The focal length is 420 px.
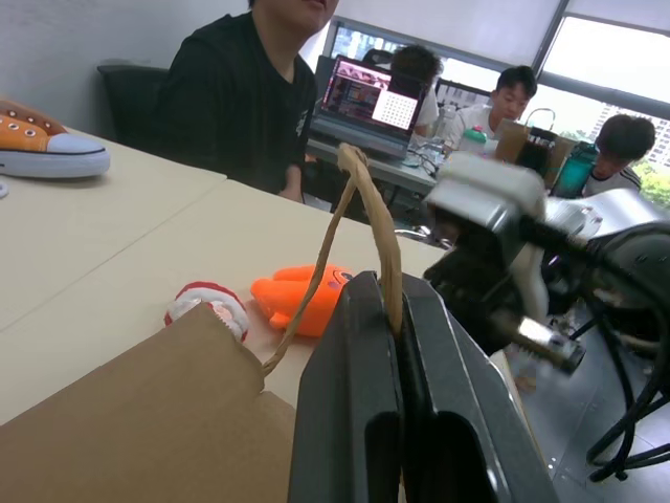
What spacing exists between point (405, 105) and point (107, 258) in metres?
1.20

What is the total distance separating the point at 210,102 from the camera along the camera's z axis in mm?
831

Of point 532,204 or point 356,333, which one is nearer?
point 356,333

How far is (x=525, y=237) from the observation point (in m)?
0.18

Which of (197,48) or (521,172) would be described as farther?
(197,48)

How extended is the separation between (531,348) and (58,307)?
1.116ft

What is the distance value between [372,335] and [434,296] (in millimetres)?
16

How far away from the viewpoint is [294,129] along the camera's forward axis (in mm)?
973

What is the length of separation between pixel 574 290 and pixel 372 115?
1.30 metres

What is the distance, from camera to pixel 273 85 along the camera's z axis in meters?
0.89

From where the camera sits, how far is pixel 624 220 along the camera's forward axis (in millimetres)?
234

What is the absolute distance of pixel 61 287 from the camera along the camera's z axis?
350 millimetres

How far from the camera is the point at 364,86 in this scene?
1.40 m

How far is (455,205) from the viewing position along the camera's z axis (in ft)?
0.54

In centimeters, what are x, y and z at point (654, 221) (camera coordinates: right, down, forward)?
(18.2, -1.8, 23.0)

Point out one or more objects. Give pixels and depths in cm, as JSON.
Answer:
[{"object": "open laptop", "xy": [371, 99], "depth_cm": 140.8}]

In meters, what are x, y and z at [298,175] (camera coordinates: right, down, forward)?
(-0.086, -0.197, 1.043)
